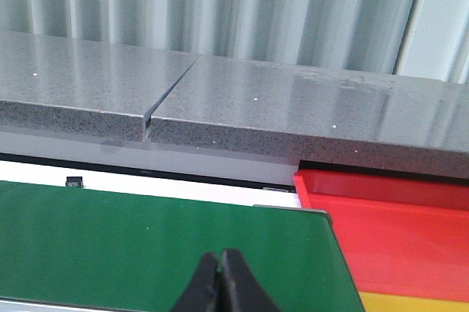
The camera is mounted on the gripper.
Q: Poking the red tray at 401,228 so it moves away from the image's vertical centre line: right or left side?
A: Left
Q: Facing the same way as the lens, would the green conveyor belt at 64,245 be off to your left or right?
A: Left
Q: To get farther from the green conveyor belt at 64,245, which way should the gripper slide sideways in the camera's view, left or right?
A: Right
